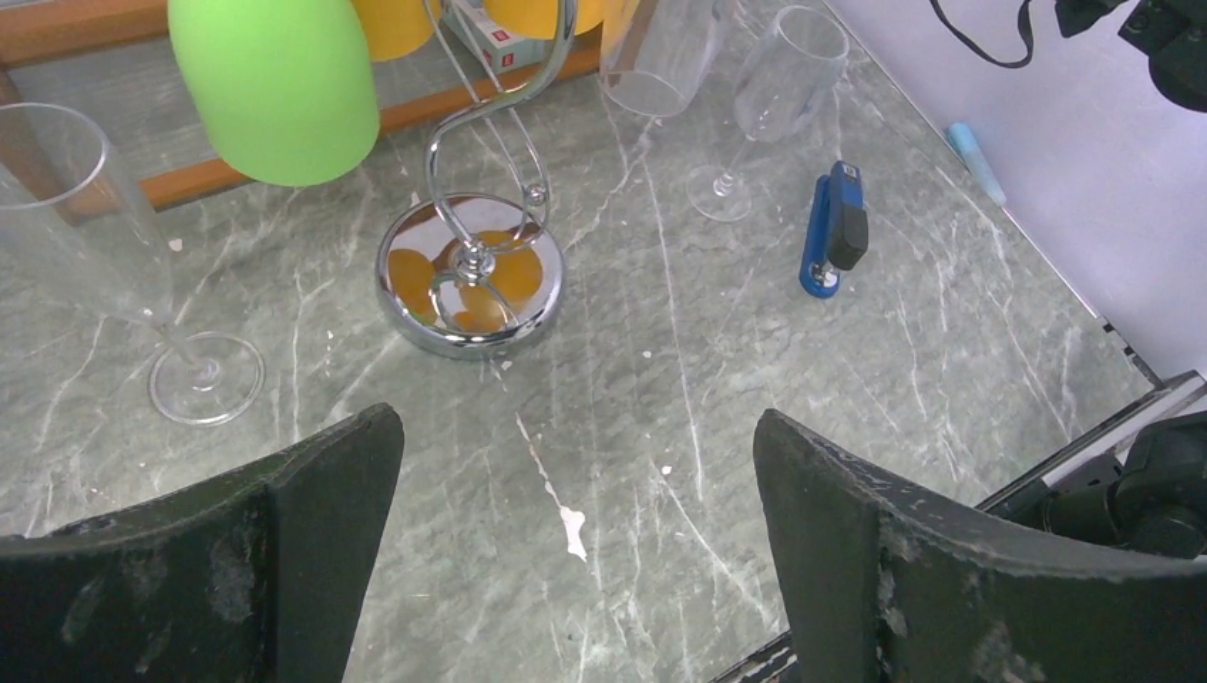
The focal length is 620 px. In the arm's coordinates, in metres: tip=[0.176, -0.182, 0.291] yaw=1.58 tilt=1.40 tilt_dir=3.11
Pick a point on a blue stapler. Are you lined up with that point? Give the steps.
Blue stapler: at (836, 242)
Going straight down, the gripper lands at: (487, 584)
Offset right in the picture ≈ 0.263 m
Offset up in the picture ≈ 0.279 m
Picture right, in the arm's axes = (cos(yaw), sin(yaw)) = (cos(1.58), sin(1.58)) = (-0.009, 1.000)
Picture up, in the arm's axes = (-sin(yaw), cos(yaw)) = (-1.000, -0.009)
Move = offset right × picture right + offset up × picture up = 0.263 × (-0.009, 1.000) + 0.279 × (-1.000, -0.009) = (-0.281, 0.260) m
Goal = tip + move = (0.176, -0.182) + (-0.281, 0.260) = (-0.105, 0.078) m
Distance to move = √((-0.281)² + 0.260²) = 0.383 m
Lined up (within 0.02 m)? 0.383 ≥ 0.02, so no
